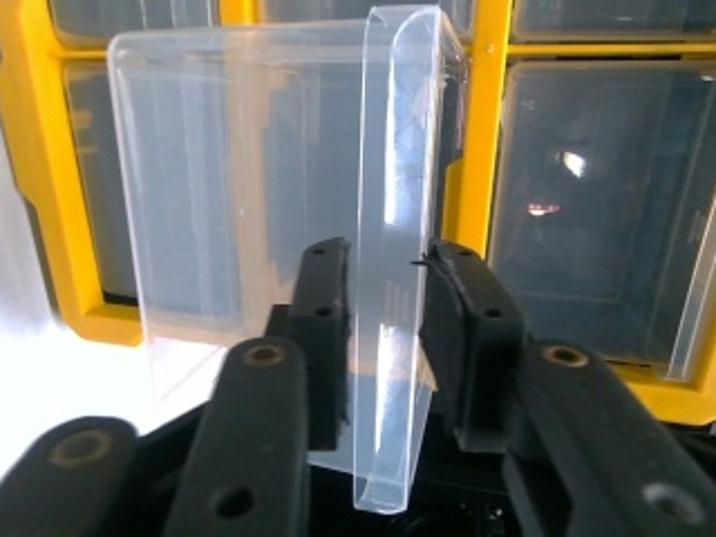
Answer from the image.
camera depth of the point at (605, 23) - 0.168 metres.
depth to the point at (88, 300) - 0.241 metres.
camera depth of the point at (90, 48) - 0.206 metres.
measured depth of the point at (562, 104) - 0.180 metres.
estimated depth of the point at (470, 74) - 0.176 metres.
